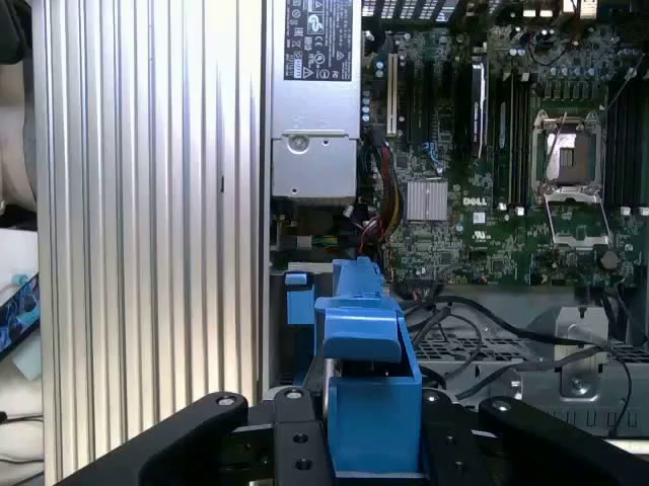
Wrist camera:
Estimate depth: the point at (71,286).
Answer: The point at (71,286) sits about 18.5 in away.
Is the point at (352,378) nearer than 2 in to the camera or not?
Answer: No
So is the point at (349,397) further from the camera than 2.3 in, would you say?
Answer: Yes
